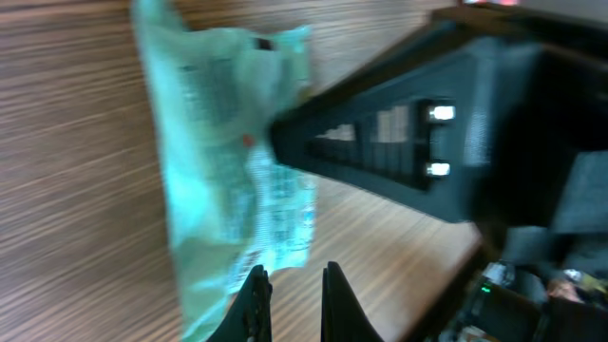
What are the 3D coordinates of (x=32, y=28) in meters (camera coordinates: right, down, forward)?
(-0.083, -0.044, 0.093)

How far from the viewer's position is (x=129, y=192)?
122 millimetres

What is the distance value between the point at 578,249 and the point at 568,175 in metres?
0.026

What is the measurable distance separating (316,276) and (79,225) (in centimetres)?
14.8

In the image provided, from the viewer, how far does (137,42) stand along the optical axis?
112mm

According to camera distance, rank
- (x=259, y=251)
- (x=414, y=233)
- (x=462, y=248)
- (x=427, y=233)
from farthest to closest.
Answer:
(x=462, y=248)
(x=427, y=233)
(x=414, y=233)
(x=259, y=251)

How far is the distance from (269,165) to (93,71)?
0.238ft

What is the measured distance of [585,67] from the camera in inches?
2.92

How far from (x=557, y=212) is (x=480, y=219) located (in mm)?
25

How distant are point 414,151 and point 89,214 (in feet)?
0.405

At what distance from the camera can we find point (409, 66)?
0.097 meters

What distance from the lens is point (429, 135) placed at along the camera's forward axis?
107 mm

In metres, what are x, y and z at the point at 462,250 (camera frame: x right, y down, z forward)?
(0.214, 0.107, 0.417)

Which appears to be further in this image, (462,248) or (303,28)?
(462,248)

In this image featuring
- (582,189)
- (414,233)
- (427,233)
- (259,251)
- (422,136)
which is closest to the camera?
(582,189)

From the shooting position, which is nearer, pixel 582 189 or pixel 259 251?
pixel 582 189

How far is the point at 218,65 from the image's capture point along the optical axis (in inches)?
4.53

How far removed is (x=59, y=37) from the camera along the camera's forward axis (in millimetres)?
98

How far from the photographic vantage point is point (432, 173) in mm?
112

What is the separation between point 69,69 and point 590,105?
151 mm

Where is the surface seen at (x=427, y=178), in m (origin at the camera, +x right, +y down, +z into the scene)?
(0.045, 0.002, 0.114)

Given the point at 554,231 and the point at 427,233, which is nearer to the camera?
the point at 554,231

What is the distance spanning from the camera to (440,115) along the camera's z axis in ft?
0.333
